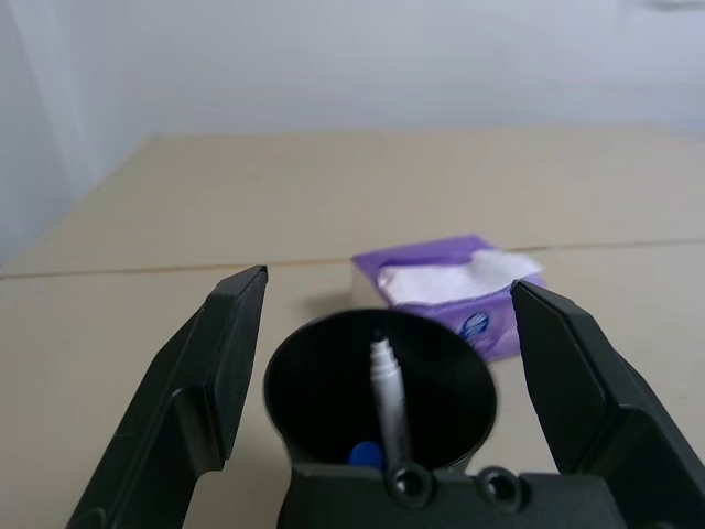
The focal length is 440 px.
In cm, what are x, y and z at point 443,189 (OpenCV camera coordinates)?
(12.5, -10.9, 59.2)

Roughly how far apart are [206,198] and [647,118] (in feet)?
2.988

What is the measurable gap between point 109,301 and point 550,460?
37.8cm

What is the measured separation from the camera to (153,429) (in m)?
0.068

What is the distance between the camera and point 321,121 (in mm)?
901

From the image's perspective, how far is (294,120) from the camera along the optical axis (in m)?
0.899

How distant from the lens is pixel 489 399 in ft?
0.511

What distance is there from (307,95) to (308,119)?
4.7 cm

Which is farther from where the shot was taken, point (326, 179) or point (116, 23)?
point (116, 23)

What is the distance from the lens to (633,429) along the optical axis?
7.4 cm

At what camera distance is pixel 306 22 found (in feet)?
2.680

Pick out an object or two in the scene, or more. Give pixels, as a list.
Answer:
- white pen (386, 381)

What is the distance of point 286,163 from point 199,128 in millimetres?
312

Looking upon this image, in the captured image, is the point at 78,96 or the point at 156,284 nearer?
the point at 156,284

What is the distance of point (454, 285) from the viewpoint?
11.37 inches

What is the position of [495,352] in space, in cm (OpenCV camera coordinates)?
(10.5, 6.1, 31.6)

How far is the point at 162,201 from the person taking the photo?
595 millimetres

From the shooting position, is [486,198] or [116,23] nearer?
[486,198]
